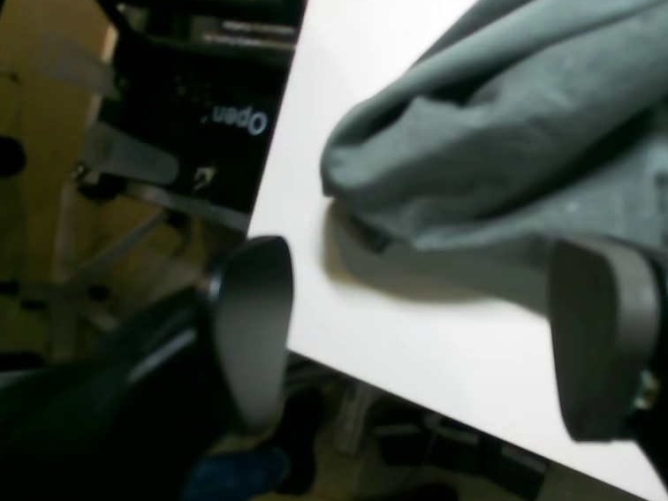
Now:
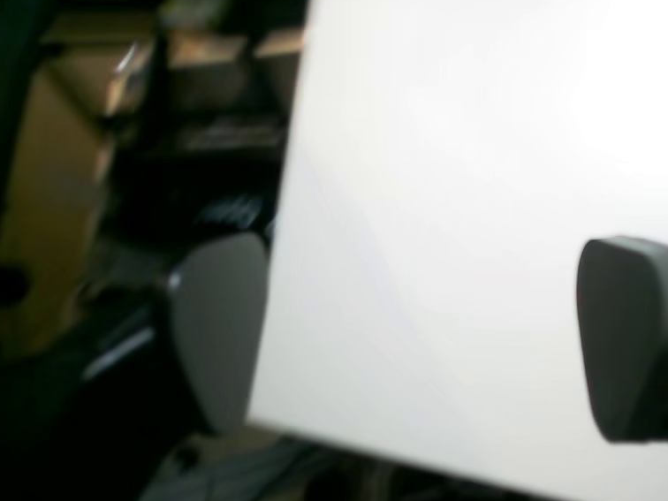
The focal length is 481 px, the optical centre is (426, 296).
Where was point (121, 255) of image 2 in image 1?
[122, 144]
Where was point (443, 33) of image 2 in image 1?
out of view
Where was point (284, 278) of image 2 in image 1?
[277, 184]
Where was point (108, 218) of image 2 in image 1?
[111, 102]
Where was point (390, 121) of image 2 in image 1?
[415, 22]
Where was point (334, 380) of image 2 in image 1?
[315, 299]
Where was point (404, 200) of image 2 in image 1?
hidden
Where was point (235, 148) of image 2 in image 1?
[252, 46]
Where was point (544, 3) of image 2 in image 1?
out of view
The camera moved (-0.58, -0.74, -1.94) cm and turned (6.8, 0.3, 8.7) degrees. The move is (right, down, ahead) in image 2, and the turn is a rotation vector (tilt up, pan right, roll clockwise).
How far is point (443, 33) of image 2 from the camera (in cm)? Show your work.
Same point in image 1: out of view, so can't triangulate
Depth ≈ 30.0 cm
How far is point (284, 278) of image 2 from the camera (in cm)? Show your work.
Same point in image 1: (277, 184)
Lens distortion: small
Corrected for the turn = (277, 184) rotated by (-6.8, -0.3, -8.7) degrees = (266, 266)
Disparity in x = 266 - 284 = -18 px
Pixels from centre = 266 - 426 = -160 px
Depth = (focal length * move right - pixels from centre * move ahead) / disparity = (481 * (-0.58) - (-160) * (-1.94)) / (-18) = (-278.98 - 310.4) / (-18) = -589.38 / (-18) = 32.7 cm
